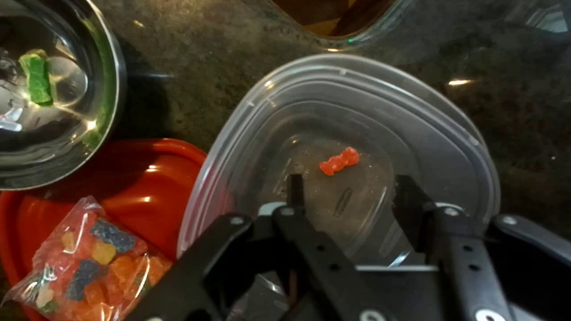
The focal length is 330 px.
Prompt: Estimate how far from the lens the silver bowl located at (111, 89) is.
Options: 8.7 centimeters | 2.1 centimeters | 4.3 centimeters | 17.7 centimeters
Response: 17.7 centimeters

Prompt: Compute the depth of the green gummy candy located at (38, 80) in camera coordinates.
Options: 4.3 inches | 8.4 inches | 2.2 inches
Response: 8.4 inches

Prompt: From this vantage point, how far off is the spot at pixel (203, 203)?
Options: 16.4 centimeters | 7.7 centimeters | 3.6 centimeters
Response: 16.4 centimeters

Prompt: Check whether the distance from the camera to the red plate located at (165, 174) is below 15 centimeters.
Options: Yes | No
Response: No

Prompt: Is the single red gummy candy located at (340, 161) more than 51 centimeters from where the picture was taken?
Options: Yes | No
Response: No

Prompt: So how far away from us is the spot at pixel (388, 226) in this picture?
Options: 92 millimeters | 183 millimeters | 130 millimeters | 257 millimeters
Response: 257 millimeters

